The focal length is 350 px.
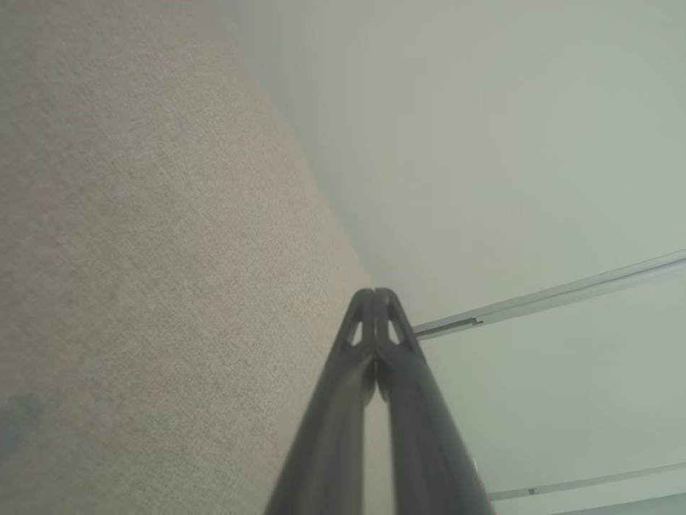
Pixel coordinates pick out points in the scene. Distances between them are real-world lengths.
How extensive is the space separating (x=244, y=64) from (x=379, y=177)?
45.5 cm

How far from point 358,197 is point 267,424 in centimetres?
65.8

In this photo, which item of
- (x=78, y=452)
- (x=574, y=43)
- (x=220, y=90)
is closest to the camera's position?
(x=78, y=452)

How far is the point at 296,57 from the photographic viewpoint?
2.334 feet

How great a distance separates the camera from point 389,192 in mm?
818

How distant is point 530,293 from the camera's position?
89.2 centimetres

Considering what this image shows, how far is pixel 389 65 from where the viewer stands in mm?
693

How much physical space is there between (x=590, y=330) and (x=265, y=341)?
39.22 inches

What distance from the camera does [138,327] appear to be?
180 millimetres

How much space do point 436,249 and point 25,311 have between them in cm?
81.7

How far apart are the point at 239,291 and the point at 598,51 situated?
30.18 inches

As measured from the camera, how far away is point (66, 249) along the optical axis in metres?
0.162

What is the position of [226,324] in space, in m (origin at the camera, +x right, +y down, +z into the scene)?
(-0.073, 0.043, 0.229)

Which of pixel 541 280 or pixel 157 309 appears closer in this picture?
pixel 157 309

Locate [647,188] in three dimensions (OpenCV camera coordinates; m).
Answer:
(0.668, -0.154, 0.695)

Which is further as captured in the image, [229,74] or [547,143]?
[547,143]

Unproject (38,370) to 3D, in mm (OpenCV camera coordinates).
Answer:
(-117, 44, 141)

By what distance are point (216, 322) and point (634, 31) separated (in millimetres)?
830

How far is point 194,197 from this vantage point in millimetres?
240

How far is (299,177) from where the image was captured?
0.413 metres

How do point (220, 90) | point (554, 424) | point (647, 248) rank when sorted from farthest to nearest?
point (554, 424) → point (647, 248) → point (220, 90)

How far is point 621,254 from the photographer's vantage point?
78.0 cm

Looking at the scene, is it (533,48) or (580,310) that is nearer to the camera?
(533,48)
